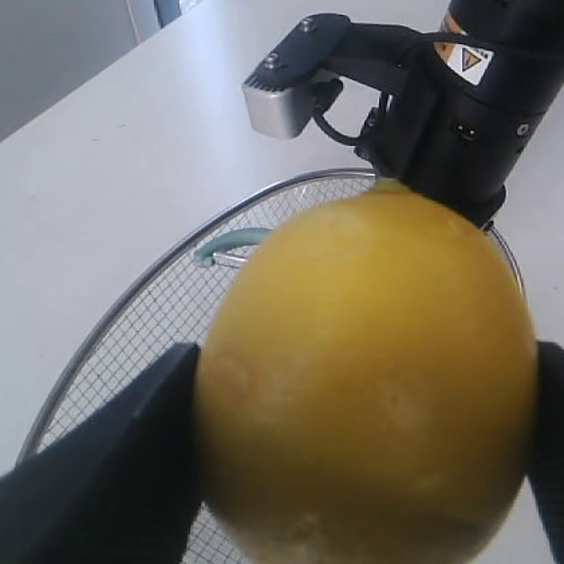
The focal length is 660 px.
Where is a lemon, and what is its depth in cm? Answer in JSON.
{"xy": [365, 370], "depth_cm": 8.7}
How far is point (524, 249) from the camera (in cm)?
47.8
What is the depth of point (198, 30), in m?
0.686
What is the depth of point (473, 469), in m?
0.088
